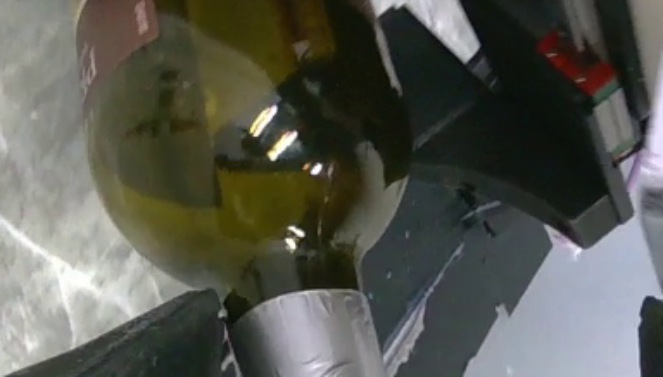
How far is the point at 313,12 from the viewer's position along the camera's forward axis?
0.16 metres

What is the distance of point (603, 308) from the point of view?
19.92 inches

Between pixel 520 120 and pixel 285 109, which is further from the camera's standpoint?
pixel 520 120

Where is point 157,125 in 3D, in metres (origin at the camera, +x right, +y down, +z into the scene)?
(-0.034, -0.012, 0.158)

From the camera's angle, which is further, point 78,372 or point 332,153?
point 332,153

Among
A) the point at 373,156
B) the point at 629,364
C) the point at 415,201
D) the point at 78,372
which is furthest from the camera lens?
the point at 629,364

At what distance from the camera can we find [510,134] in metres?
0.20

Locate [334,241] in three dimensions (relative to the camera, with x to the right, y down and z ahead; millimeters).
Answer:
(1, 11, 150)

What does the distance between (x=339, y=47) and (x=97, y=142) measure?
0.06 m

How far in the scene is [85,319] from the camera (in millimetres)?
270

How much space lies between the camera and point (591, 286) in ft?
1.62

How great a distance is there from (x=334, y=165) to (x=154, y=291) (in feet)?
0.51

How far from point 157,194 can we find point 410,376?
23.7 cm

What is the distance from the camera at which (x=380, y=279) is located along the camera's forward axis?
1.187 ft

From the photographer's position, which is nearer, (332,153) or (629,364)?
(332,153)

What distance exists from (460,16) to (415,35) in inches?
7.95

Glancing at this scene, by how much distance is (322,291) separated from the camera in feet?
0.46

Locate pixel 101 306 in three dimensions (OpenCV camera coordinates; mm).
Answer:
(-78, 41, 274)

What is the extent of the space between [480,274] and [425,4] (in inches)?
5.91

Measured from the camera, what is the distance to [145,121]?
15.9 centimetres

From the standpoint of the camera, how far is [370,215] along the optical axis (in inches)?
6.17

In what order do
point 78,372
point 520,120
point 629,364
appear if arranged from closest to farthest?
point 78,372
point 520,120
point 629,364
